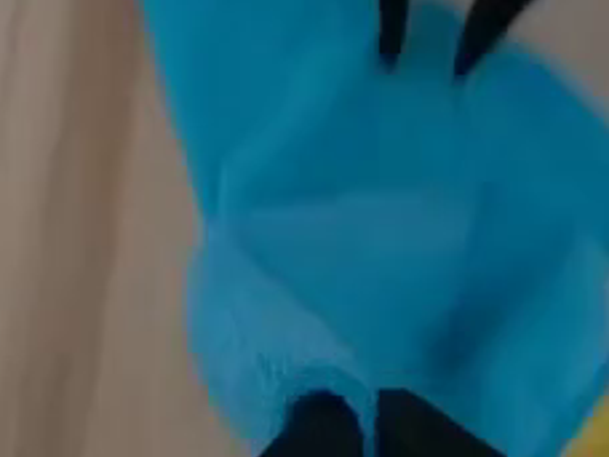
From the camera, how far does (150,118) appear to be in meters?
0.332

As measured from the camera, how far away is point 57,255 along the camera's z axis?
319mm

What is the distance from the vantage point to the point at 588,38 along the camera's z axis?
355mm

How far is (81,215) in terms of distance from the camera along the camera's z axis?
32.2cm

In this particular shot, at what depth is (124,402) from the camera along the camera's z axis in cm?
31.1

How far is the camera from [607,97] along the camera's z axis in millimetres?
351

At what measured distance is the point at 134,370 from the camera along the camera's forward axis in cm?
31.4

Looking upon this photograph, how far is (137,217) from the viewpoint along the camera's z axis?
32.4cm

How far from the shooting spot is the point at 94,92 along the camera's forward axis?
1.089 feet
